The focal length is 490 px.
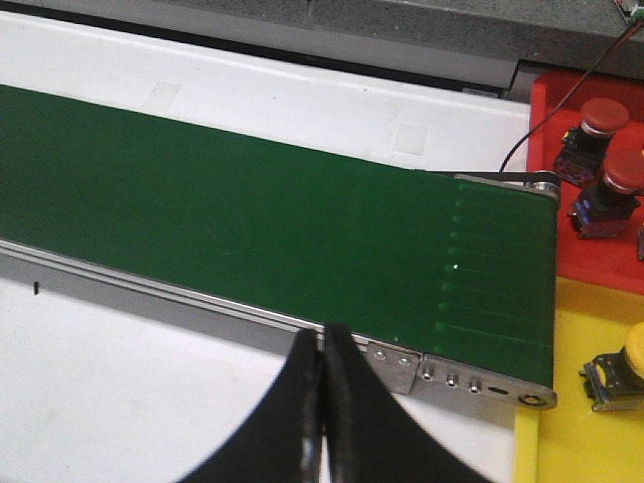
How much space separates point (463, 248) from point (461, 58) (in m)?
0.268

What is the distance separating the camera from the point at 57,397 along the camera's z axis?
361 mm

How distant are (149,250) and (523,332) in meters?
0.255

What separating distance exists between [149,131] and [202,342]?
0.182 metres

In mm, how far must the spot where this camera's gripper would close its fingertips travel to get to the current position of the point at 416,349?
201

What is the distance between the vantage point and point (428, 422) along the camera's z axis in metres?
0.347

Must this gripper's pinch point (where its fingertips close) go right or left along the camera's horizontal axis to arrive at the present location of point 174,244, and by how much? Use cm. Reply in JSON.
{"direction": "left", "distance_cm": 10.5}

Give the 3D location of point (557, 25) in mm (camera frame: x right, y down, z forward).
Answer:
(219, -187, 458)

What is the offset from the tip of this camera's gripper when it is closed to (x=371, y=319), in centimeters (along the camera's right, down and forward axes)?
(3.1, 2.5, 20.1)

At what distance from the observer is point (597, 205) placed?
1.326 feet

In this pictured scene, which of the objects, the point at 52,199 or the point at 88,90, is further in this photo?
the point at 88,90

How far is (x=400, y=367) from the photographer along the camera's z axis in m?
0.313

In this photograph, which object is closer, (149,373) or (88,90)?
(149,373)

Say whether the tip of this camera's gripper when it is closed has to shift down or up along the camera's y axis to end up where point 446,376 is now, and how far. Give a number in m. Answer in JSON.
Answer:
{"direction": "down", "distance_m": 0.058}

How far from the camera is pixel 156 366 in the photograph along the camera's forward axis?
374 mm

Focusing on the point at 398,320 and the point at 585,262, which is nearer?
the point at 398,320

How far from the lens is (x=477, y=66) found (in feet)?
1.738

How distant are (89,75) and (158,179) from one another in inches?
11.04

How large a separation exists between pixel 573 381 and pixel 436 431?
0.107 metres

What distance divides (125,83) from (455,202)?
16.28 inches

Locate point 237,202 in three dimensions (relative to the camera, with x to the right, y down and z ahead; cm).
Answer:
(-6.1, -2.0, 37.4)

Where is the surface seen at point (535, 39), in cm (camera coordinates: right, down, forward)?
(20.5, -17.9, 47.2)

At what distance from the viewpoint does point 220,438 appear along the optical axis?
1.128 ft

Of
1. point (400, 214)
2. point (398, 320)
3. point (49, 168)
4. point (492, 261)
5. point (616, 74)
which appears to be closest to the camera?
point (398, 320)

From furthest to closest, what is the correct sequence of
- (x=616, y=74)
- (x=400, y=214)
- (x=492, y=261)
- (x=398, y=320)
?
(x=616, y=74), (x=400, y=214), (x=492, y=261), (x=398, y=320)

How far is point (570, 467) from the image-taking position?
0.327m

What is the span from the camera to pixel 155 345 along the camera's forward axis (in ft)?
1.257
